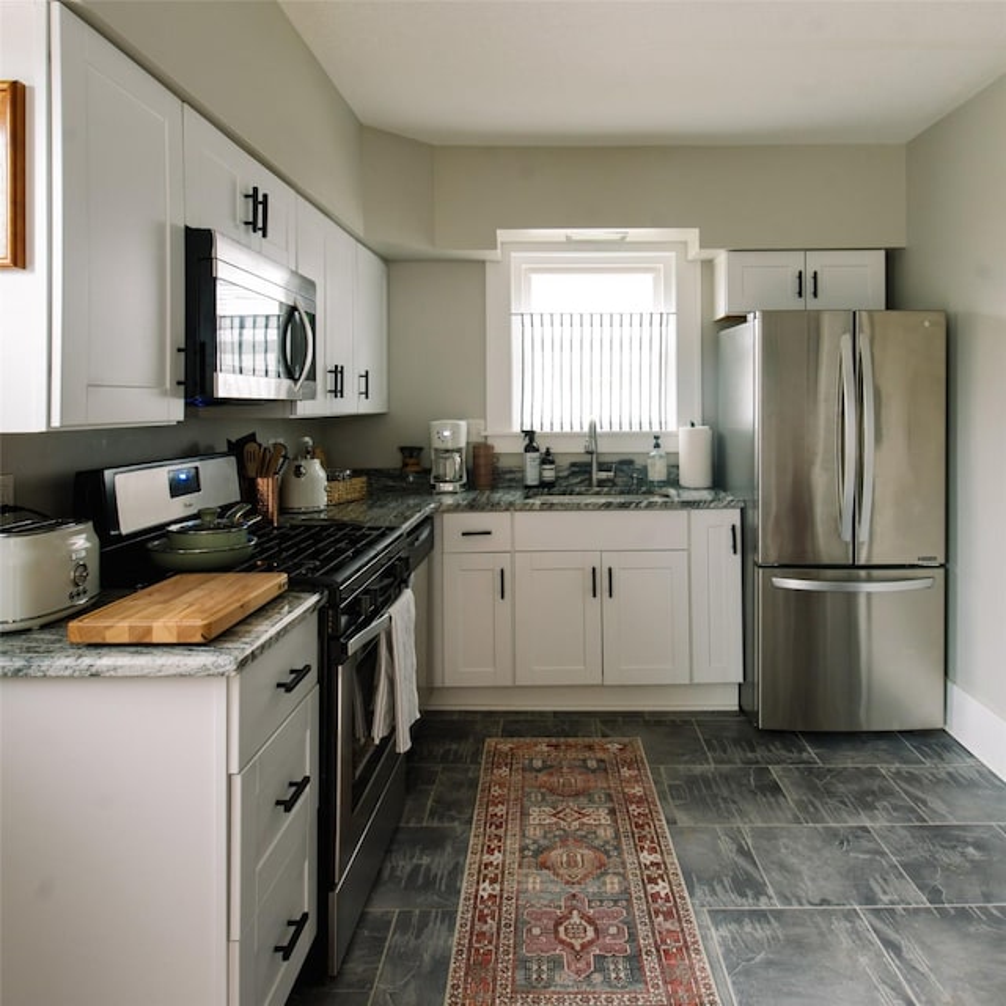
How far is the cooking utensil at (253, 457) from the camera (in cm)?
294.7
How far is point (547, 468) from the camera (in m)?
4.23
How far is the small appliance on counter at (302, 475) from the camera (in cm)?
328.7
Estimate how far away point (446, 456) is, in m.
4.07
